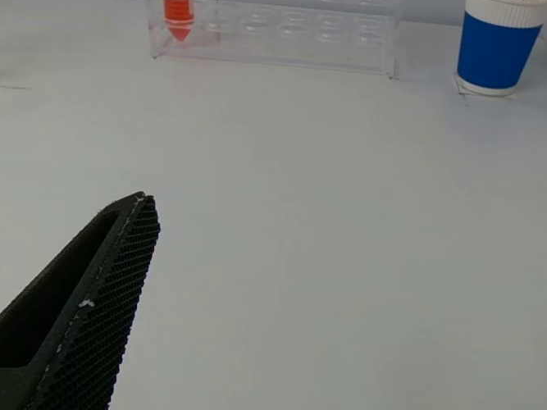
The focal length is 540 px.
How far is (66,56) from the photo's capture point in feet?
1.719

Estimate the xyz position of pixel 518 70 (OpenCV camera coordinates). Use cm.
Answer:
(22.6, -12.4, 47.8)

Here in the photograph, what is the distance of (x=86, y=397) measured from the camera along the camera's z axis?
89 millimetres

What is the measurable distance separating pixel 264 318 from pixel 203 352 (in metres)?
0.035

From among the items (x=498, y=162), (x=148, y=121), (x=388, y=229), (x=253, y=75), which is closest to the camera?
(x=388, y=229)

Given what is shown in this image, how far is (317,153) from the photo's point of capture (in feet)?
1.315

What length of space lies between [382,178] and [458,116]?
5.16 inches

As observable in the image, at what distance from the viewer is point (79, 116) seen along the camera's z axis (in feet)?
1.426

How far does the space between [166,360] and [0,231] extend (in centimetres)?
14.2

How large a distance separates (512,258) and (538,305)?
0.126ft

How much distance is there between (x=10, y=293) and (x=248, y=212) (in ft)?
0.455

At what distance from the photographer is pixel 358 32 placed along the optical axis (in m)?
0.596

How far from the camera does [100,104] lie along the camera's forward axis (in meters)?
0.451

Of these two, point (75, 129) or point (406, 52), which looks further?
point (406, 52)

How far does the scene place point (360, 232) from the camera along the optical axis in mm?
329

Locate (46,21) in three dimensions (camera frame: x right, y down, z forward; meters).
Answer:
(-0.240, -0.195, 0.597)

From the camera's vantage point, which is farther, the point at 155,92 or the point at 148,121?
the point at 155,92

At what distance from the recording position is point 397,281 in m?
0.295

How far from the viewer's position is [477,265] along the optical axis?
1.004 ft

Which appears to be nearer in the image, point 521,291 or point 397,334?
point 397,334

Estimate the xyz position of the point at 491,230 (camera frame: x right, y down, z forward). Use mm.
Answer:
(141, 16, 334)

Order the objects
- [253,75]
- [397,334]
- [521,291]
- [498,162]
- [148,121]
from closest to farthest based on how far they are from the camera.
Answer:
[397,334] < [521,291] < [498,162] < [148,121] < [253,75]

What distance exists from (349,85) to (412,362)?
310 millimetres
